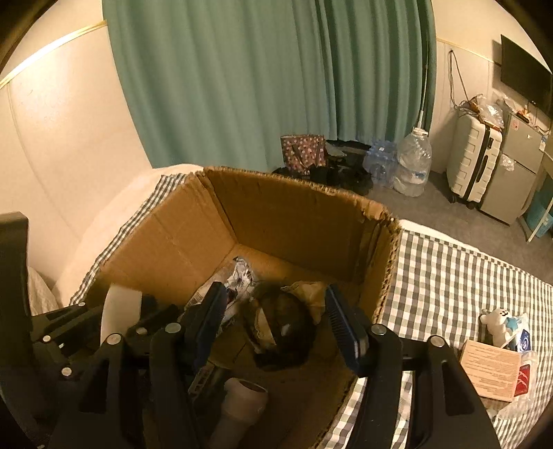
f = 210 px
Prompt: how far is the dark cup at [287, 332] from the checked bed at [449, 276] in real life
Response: 24.2 cm

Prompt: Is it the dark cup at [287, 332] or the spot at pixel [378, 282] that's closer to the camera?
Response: The spot at pixel [378, 282]

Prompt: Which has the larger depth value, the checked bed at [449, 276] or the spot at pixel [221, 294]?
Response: The checked bed at [449, 276]

